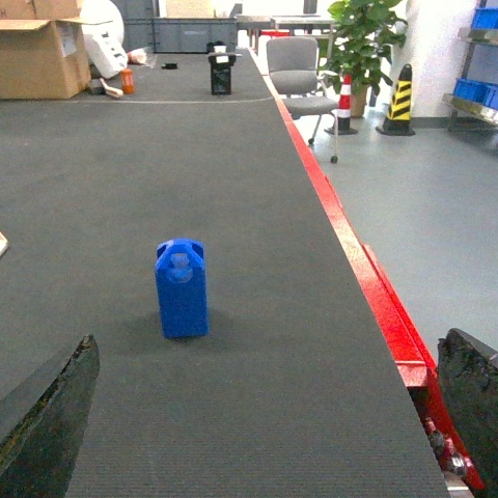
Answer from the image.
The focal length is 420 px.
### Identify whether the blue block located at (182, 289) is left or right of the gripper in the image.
Left

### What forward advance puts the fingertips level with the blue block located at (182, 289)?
Approximately 241 millimeters

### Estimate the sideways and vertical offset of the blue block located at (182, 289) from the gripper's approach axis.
55 millimeters left / 150 millimeters down

